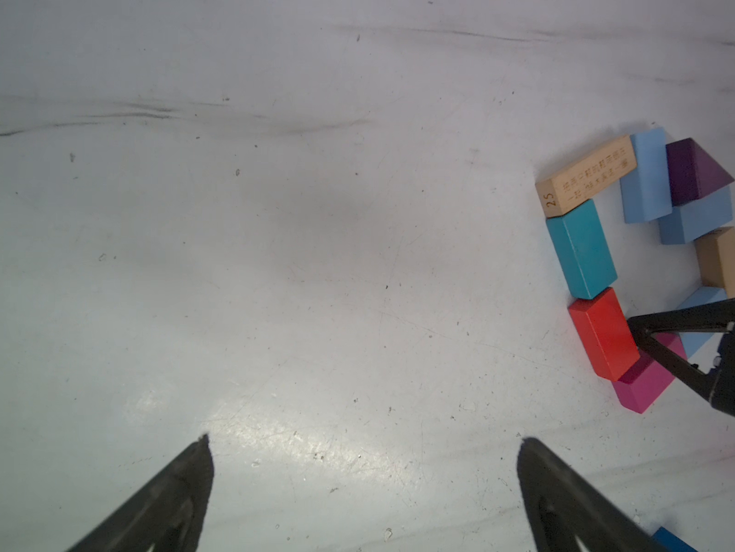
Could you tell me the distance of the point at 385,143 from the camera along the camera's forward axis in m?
0.183

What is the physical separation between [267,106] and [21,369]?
166 mm

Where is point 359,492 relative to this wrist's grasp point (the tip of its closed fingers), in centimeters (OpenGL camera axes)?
(0.0, -7.7, -9.9)

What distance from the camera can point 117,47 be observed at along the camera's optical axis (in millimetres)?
137

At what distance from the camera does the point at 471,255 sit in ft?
0.681

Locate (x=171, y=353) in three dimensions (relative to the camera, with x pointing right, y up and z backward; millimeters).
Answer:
(-101, -37, -154)

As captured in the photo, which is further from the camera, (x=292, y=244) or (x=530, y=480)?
(x=292, y=244)

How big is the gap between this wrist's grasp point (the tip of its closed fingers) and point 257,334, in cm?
9.3

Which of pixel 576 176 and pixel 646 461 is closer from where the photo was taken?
pixel 576 176

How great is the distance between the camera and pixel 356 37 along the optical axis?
0.568 feet

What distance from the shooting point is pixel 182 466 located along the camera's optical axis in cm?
7.9

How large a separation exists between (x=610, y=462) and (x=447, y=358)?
0.602ft

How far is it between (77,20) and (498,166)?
23.4 centimetres

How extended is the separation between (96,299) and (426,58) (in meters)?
0.217

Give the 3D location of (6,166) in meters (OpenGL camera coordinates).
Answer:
(-0.159, 0.045, -0.127)

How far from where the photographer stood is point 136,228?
0.476 feet

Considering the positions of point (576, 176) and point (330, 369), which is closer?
point (330, 369)

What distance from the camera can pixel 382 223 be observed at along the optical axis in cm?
18.6

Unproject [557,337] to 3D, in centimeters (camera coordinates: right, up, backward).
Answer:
(14.0, -4.3, -23.8)

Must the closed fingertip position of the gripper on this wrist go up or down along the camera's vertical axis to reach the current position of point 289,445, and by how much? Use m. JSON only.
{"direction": "down", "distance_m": 0.042}

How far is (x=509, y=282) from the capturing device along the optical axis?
0.219 metres

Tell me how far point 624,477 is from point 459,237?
25.1 centimetres

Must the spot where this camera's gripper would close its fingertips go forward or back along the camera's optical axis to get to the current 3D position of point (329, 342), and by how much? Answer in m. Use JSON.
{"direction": "forward", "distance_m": 0.086}

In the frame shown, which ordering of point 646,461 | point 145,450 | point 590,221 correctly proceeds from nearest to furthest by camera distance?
point 145,450, point 590,221, point 646,461

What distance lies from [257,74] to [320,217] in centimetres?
7.6

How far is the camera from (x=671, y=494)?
296mm

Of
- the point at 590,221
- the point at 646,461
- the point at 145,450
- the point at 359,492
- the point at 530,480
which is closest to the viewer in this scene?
the point at 530,480
